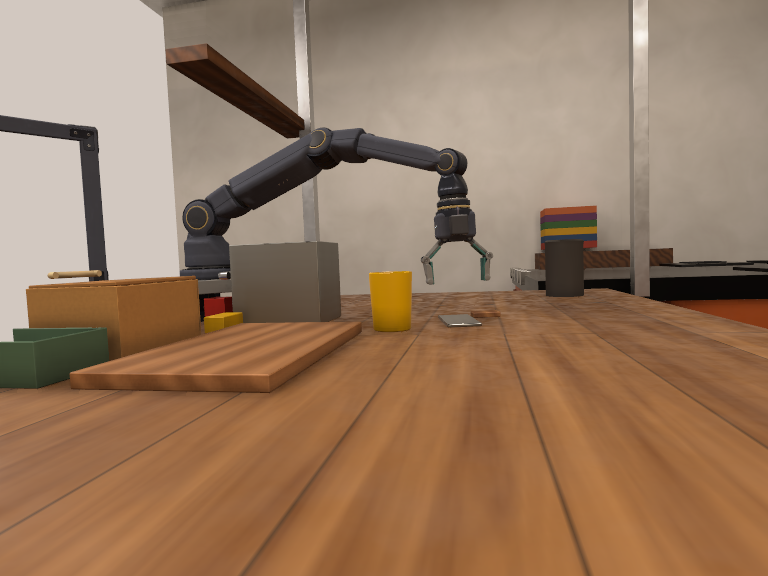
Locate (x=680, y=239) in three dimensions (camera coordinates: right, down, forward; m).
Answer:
(2.010, -0.329, 3.190)

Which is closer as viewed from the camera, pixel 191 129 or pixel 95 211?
pixel 95 211

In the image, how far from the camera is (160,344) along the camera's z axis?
2.246 ft

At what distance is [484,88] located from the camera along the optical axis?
11.051 ft

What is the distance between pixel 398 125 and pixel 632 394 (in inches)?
132.76

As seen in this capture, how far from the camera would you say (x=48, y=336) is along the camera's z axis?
0.599 m

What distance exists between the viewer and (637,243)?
5.505 ft

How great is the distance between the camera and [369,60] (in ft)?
11.526

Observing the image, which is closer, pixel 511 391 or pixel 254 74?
pixel 511 391

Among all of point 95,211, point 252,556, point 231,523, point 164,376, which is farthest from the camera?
point 95,211

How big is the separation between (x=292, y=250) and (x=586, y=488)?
727 mm

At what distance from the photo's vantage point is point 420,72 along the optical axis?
135.72 inches

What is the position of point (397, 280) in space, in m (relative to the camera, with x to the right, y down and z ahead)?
(0.022, -0.012, 0.767)

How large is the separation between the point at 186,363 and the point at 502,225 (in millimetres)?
3142

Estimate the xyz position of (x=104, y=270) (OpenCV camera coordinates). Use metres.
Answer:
(-0.603, -0.038, 1.015)

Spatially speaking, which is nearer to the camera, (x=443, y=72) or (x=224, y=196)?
(x=224, y=196)

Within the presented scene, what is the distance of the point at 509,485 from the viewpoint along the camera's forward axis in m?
0.247

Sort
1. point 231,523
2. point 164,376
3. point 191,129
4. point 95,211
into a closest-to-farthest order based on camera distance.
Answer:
point 231,523 → point 164,376 → point 95,211 → point 191,129

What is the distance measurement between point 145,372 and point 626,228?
3.412m

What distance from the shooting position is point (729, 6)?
3043mm

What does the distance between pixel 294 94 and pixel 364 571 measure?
3.875m

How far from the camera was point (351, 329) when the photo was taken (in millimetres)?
726

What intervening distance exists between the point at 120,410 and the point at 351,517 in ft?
0.917
